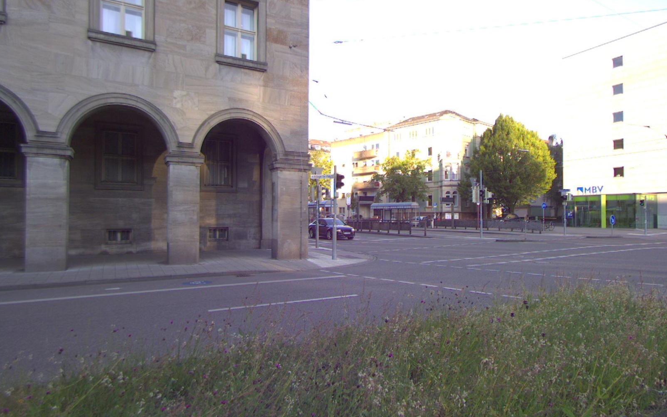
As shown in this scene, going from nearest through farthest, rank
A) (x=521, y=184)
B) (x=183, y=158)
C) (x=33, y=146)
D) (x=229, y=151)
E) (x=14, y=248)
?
(x=33, y=146) < (x=183, y=158) < (x=14, y=248) < (x=229, y=151) < (x=521, y=184)

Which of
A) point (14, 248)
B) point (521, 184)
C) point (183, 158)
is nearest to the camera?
point (183, 158)

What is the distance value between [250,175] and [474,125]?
185 feet

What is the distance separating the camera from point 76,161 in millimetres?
14949

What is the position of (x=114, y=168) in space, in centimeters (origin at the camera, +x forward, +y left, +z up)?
(1575, 823, 144)

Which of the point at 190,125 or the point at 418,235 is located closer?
the point at 190,125

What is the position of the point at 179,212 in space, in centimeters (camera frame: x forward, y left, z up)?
(1329, 492, -12)

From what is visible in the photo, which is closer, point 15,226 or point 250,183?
point 15,226

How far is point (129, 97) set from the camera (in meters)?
12.6

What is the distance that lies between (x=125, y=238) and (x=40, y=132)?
5.23 metres

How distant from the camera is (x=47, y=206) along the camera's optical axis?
38.4 feet

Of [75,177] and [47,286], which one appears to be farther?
[75,177]

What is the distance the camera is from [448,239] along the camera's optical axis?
2454 centimetres

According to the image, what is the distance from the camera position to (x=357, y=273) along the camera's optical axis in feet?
37.4

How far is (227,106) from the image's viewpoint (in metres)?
14.0

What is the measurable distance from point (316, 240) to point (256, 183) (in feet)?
27.9

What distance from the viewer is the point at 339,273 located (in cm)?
1160

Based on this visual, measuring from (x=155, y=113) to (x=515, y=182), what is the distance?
163ft

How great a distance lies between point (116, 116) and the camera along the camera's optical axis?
51.0 feet

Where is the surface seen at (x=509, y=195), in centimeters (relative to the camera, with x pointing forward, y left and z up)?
(5735, -2512, 180)

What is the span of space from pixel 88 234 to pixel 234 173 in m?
5.71

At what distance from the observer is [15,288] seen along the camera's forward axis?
378 inches

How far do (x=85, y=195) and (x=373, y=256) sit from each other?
10901mm
